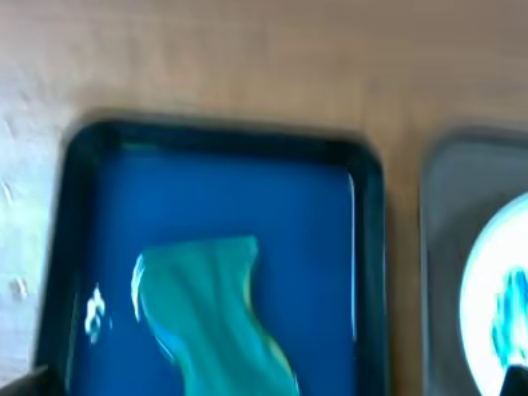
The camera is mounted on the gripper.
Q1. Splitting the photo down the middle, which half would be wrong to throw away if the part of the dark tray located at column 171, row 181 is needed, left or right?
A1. Left

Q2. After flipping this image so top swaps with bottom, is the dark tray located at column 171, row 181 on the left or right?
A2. Left

